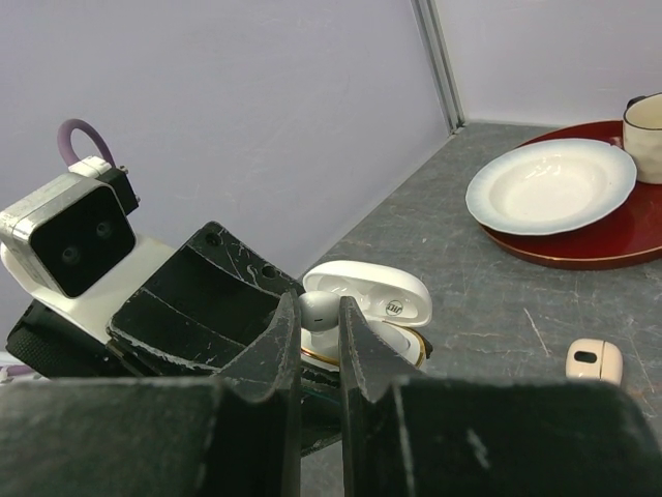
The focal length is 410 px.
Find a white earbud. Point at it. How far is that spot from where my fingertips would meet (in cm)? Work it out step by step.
Where the fingertips would meet: pixel (323, 306), depth: about 14.9 cm
White earbud: pixel (321, 305), depth: about 14.2 cm
Ahead = object depth - fingertip depth = 14.2 - 14.9 = -0.7 cm
Right of the fingertips: about -0.1 cm
Down from the fingertips: about -0.1 cm
Distance = sqrt(ahead^2 + right^2 + down^2) = sqrt((-0.7)^2 + (-0.1)^2 + (-0.1)^2) = 0.7 cm
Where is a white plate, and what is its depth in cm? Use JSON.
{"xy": [550, 186], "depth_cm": 57.6}
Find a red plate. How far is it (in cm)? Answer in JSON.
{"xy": [626, 238], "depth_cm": 47.8}
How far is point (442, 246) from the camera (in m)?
0.61
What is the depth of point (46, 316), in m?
0.22
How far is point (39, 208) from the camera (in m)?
0.16
